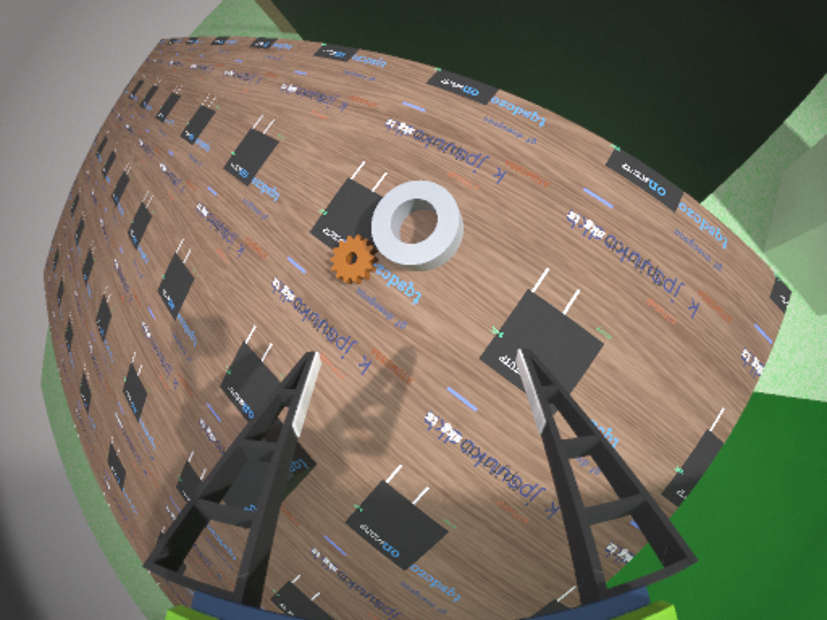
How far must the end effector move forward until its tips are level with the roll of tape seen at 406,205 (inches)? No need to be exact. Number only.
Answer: 5
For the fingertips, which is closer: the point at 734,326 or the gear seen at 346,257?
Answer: gear seen at 346,257
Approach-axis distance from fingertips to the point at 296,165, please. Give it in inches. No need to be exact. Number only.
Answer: 8
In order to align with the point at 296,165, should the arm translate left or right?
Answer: left
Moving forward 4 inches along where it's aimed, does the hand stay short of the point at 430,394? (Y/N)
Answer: N.
